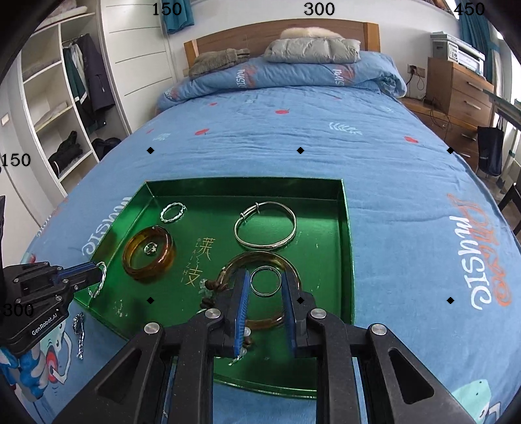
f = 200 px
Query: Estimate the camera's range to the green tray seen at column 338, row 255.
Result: Close to 0.191 m.
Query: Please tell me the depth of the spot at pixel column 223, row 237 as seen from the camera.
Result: I'd estimate 0.226 m.
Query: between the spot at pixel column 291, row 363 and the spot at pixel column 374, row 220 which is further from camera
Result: The spot at pixel column 374, row 220 is further.
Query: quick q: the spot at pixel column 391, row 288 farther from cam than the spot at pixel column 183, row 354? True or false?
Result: true
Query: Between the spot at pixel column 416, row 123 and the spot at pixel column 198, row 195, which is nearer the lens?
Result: It's the spot at pixel column 198, row 195.
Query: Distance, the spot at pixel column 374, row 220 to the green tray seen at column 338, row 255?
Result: I'd say 0.073 m.
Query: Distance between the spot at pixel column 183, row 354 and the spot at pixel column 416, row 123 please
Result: 0.820 m or so.
